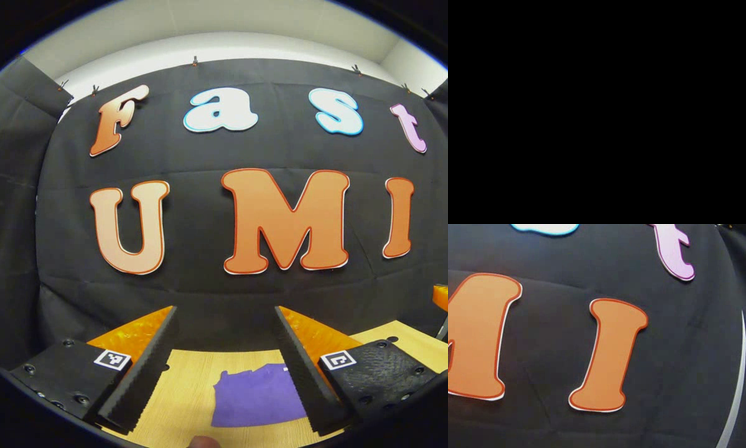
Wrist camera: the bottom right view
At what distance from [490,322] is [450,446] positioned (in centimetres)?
36.8

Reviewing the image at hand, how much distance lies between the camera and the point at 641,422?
613mm

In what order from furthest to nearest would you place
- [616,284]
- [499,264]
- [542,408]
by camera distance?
[616,284]
[542,408]
[499,264]

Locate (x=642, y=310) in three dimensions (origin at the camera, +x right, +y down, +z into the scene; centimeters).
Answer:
(12.2, -7.5, 57.9)

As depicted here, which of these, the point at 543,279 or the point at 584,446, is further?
the point at 584,446

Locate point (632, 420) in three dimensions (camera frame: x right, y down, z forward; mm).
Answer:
(117, 247, 597)

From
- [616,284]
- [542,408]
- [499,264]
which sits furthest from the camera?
[616,284]

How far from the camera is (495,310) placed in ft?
1.386

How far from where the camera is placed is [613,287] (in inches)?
21.36

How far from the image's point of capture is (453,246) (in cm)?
39.3

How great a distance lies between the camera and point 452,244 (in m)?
0.392

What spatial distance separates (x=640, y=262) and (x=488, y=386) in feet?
1.716

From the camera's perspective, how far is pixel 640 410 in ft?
1.980

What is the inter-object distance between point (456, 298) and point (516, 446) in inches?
16.69

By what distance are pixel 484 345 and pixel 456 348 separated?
0.196 feet

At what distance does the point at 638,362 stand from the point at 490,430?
1.355 ft

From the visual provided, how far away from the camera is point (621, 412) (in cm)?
57.8

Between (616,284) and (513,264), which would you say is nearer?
(513,264)

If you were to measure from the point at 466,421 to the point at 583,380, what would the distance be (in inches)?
11.60

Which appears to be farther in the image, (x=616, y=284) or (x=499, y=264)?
(x=616, y=284)

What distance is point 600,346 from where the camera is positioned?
52.8 cm

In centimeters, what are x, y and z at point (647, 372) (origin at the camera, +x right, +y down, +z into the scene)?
(14.0, 9.9, 59.7)

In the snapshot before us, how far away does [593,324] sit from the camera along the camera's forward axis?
1.701 feet
